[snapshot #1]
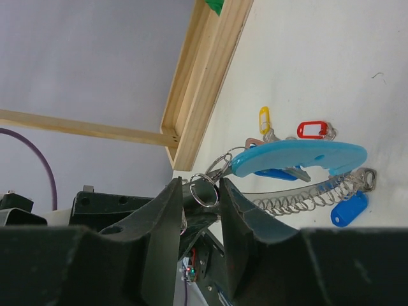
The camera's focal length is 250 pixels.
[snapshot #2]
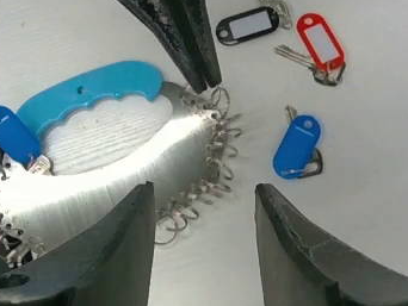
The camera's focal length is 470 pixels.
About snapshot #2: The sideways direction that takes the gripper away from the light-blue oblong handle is right.
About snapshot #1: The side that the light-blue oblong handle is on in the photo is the right.
